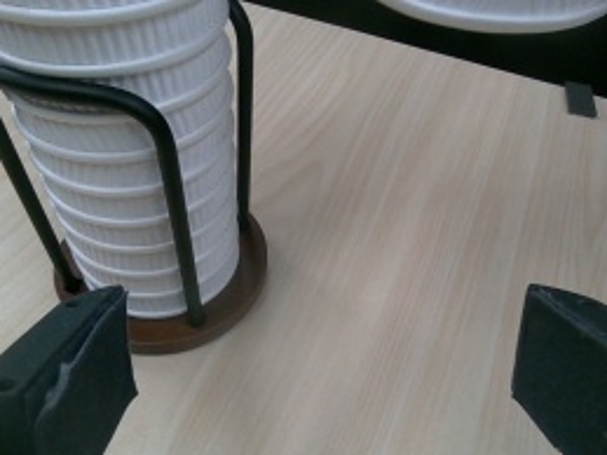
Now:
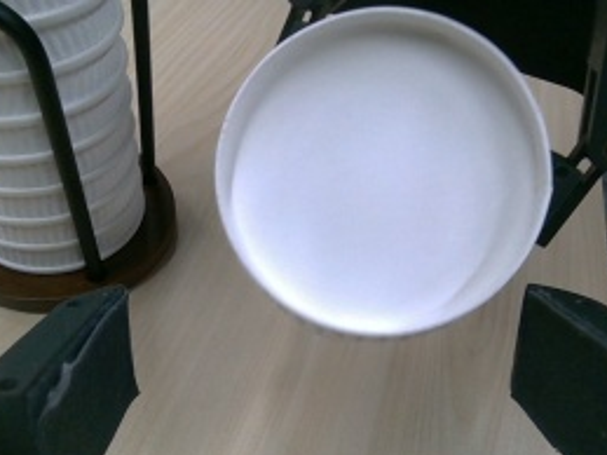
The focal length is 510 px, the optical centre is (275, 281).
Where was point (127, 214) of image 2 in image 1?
[225, 261]
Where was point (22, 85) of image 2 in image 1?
[148, 161]
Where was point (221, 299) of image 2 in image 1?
[312, 343]
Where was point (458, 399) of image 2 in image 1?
out of view
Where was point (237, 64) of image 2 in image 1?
[322, 102]
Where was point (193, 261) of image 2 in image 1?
[284, 305]
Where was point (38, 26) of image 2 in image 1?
[166, 111]
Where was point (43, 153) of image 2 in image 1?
[160, 216]
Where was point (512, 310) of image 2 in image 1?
out of view
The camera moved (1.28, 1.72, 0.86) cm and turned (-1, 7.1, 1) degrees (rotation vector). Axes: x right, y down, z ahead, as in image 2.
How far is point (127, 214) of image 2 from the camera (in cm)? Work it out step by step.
In image 1: (225, 261)
Lens distortion: small
Corrected for the turn = (225, 261) rotated by (1, -7.1, -1) degrees = (160, 253)
Parallax in y = 253 − 214 = 39 px
Pixels from centre = 253 − 281 = -28 px
Depth = (focal length × move down − pixels from centre × move ahead) ÷ parallax = (510 × 1.72 − (-28) × 0.86) ÷ 39 = (877.2 − (-24.08)) ÷ 39 = 901.28 ÷ 39 = 23.1 cm
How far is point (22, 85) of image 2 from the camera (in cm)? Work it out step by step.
In image 1: (148, 161)
Lens distortion: small
Corrected for the turn = (148, 161) rotated by (1, -7.1, -1) degrees = (75, 149)
Parallax in y = 149 − 85 = 64 px
Pixels from centre = 149 − 281 = -132 px
Depth = (focal length × move down − pixels from centre × move ahead) ÷ parallax = (510 × 1.72 − (-132) × 0.86) ÷ 64 = (877.2 − (-113.52)) ÷ 64 = 990.72 ÷ 64 = 15.5 cm
